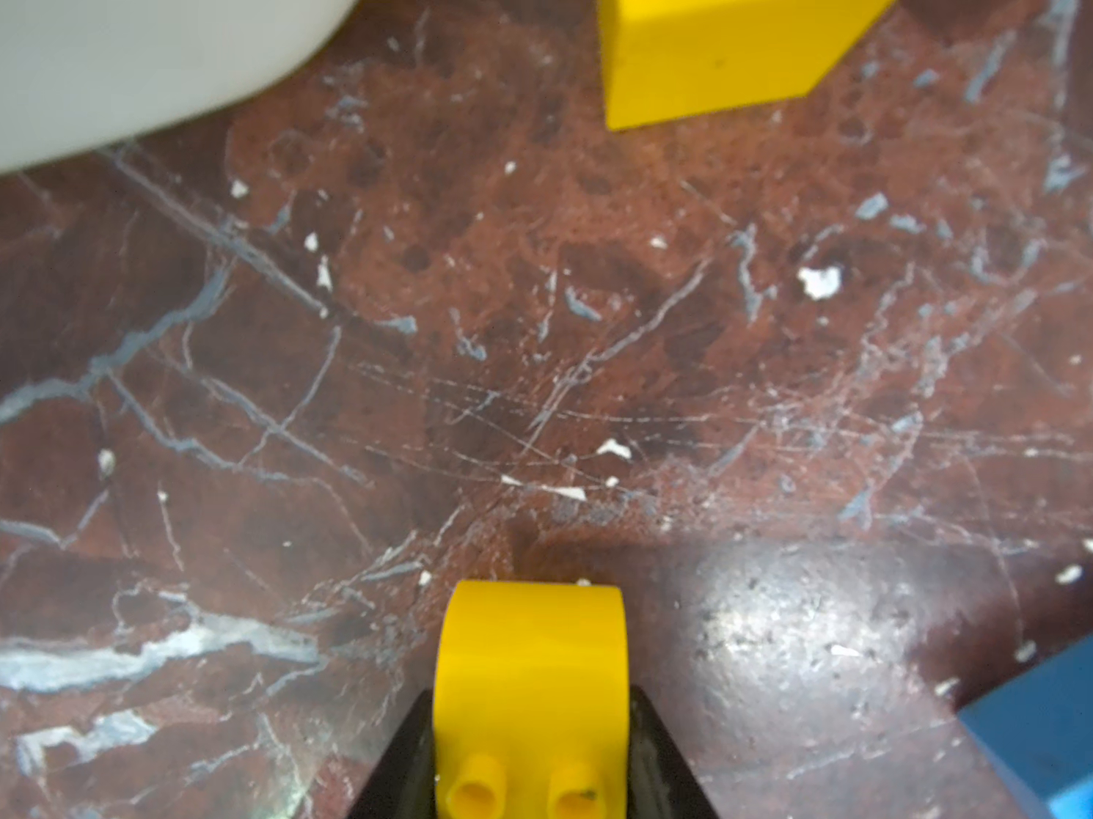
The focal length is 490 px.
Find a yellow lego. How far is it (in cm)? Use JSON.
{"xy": [530, 710], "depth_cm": 7.8}
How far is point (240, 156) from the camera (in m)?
0.087
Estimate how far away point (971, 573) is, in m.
0.087
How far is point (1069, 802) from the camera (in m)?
0.073
